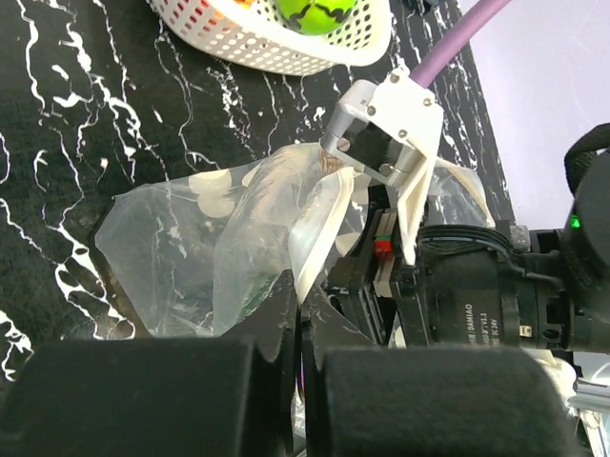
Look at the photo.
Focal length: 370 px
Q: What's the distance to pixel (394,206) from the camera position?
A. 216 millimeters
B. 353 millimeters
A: A
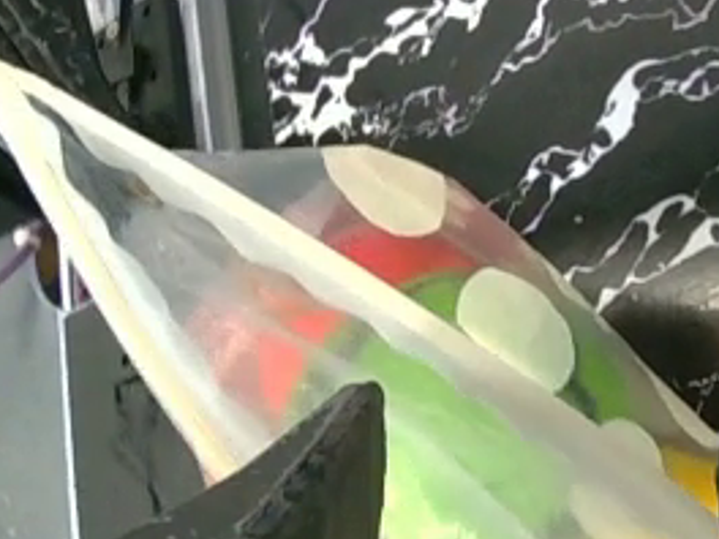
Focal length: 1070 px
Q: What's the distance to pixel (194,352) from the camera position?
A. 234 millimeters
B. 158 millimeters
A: B
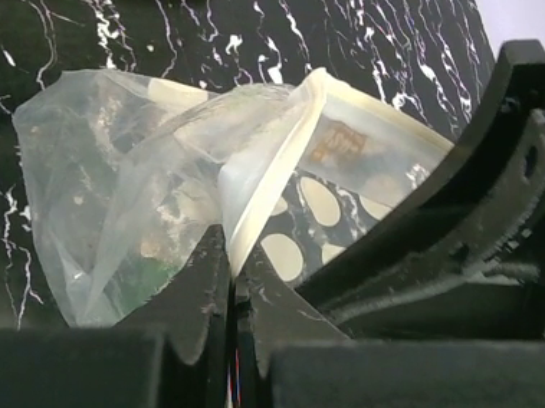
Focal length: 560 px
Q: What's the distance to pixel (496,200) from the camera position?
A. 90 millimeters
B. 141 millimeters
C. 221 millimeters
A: B
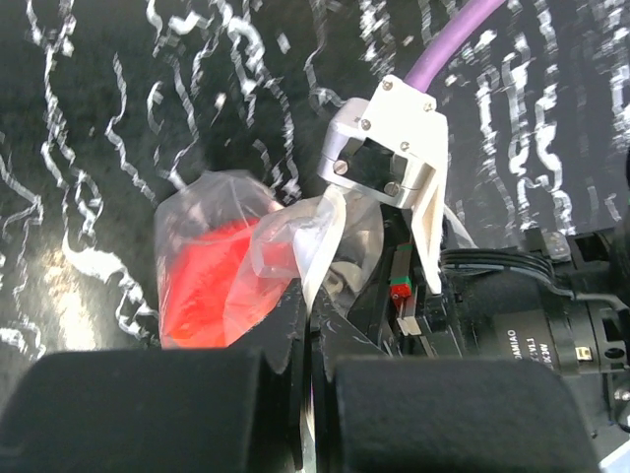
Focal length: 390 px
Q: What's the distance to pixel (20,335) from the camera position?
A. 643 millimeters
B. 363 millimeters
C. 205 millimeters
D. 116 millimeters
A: C
